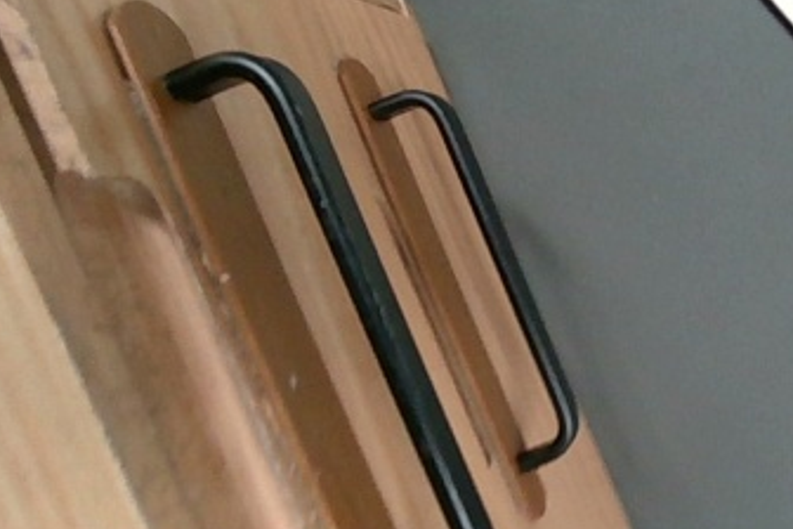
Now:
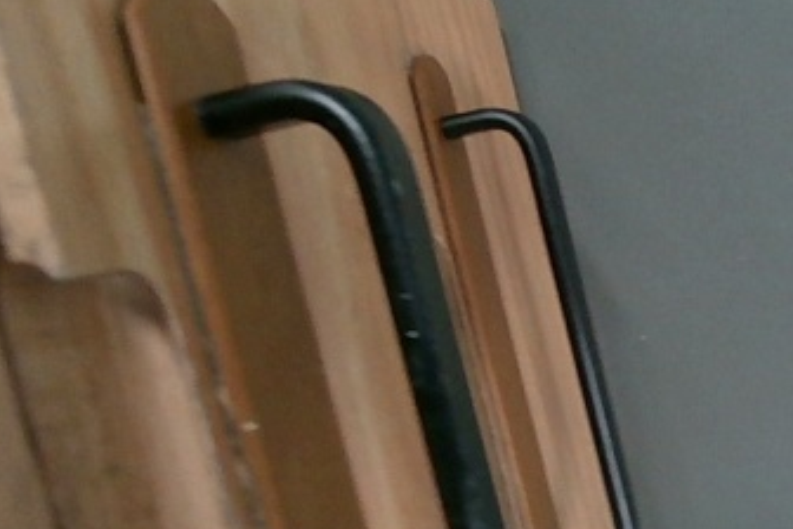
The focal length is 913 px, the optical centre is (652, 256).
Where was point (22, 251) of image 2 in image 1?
[66, 164]
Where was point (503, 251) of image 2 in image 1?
[441, 210]
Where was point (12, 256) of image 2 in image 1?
[61, 168]
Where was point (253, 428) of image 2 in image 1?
[227, 279]
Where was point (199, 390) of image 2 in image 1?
[189, 258]
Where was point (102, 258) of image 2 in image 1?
[115, 169]
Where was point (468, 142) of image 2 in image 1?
[396, 124]
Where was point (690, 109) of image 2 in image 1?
[590, 81]
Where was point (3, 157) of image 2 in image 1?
[47, 108]
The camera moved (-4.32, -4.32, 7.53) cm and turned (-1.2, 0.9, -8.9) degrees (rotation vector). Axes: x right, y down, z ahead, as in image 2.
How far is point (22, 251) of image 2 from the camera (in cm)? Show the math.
Same point in image 1: (66, 164)
Lens distortion: too large to triangulate
Estimated depth: about 11.7 cm
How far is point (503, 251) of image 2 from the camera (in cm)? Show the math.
Same point in image 1: (441, 210)
Lens distortion: small
With the camera's turn undone = (441, 210) rotated by (1.2, -0.9, 8.9) degrees = (437, 157)
Disparity in y = 157 - 251 = -94 px
Pixels from centre = 157 - 256 = -99 px
Depth = (focal length * move down - pixels from centre * move ahead) / disparity = (913 * (-4.32) - (-99) * 7.53) / (-94) = (-3944.16 - (-745.47)) / (-94) = -3198.69 / (-94) = 34.0 cm
